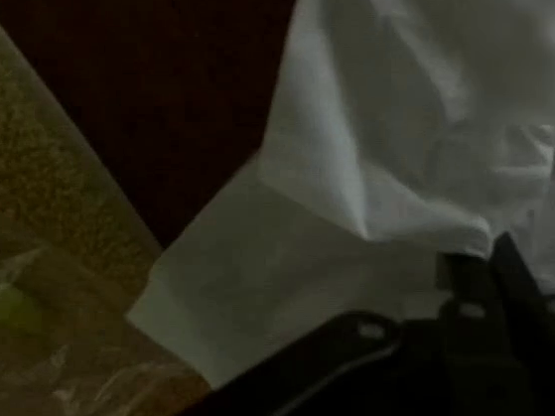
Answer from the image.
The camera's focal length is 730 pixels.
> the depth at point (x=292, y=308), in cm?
About 16.0 centimetres.
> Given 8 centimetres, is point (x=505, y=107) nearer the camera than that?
No.
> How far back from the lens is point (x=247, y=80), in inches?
Roughly 6.9 inches from the viewpoint.
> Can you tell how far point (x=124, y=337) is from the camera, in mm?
Estimated at 187 millimetres.
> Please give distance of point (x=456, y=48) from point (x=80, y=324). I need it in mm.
That's roughly 112 millimetres.
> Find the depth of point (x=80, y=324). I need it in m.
Close to 0.185 metres.
